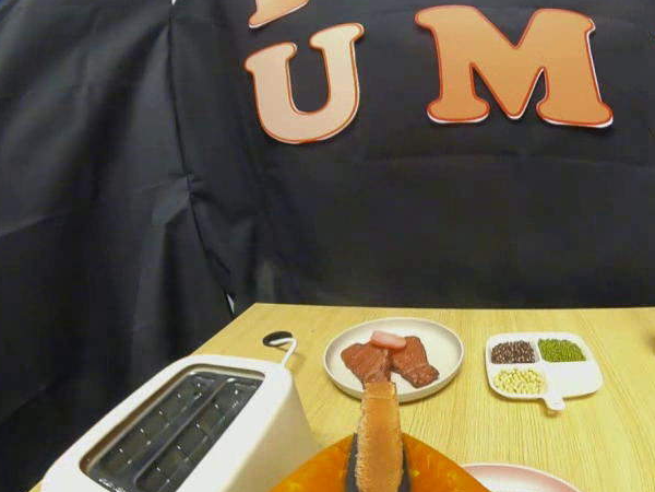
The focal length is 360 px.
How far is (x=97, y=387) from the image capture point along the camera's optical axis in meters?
0.684

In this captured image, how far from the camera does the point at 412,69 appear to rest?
0.651 m

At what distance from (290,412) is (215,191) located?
84.2 cm

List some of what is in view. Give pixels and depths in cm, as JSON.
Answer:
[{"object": "round cream plate", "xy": [393, 356], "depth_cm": 48.6}, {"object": "white divided dish", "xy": [544, 367], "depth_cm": 39.4}, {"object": "toaster", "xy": [183, 452], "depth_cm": 17.0}]

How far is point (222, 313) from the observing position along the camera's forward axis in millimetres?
1020

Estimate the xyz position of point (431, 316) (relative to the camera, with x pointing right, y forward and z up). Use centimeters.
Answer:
(19.5, 63.9, -15.0)

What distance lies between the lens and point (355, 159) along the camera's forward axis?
777mm

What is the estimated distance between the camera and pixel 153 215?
0.868 metres

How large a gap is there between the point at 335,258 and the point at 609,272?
2.097 feet

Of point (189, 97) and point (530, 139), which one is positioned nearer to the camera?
point (530, 139)

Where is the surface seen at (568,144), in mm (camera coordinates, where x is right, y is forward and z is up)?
(451, 558, 246)

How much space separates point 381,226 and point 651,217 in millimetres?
601

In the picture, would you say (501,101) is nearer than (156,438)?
No

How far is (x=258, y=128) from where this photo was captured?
875mm

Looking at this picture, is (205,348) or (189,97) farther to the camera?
(189,97)

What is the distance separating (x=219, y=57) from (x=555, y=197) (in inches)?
37.22

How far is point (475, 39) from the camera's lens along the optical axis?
0.566 meters

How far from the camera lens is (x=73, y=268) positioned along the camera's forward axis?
0.683 metres
